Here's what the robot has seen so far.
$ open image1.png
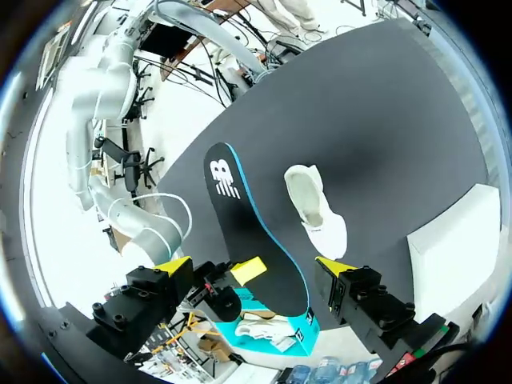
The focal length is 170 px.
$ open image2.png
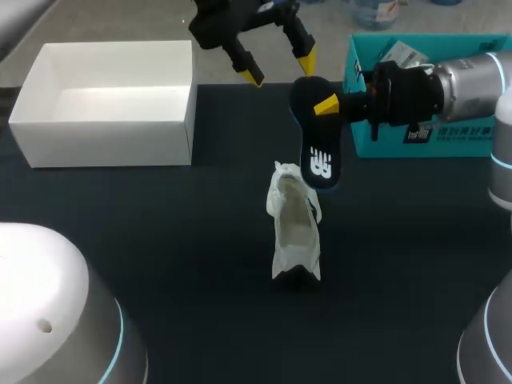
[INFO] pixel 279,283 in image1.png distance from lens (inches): 7.6
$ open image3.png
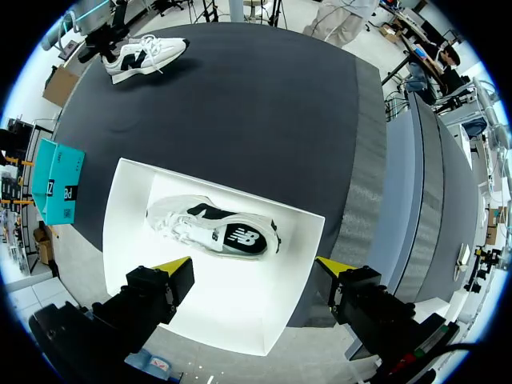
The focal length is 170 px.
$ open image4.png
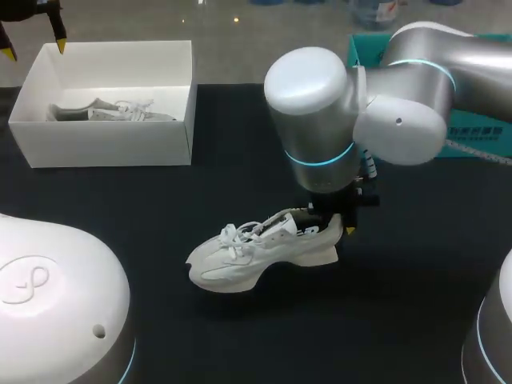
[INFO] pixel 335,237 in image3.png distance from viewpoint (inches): 14.9
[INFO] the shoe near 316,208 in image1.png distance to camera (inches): 15.0
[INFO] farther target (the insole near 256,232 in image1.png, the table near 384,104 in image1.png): table
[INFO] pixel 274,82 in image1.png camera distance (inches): 18.8
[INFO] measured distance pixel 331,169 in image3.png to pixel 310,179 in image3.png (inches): 2.5
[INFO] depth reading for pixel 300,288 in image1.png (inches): 7.1
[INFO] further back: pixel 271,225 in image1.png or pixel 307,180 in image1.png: pixel 271,225 in image1.png
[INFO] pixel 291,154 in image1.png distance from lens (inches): 19.4
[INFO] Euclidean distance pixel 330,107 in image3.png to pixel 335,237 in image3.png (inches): 13.8
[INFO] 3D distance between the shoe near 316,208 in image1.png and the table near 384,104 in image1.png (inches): 14.8
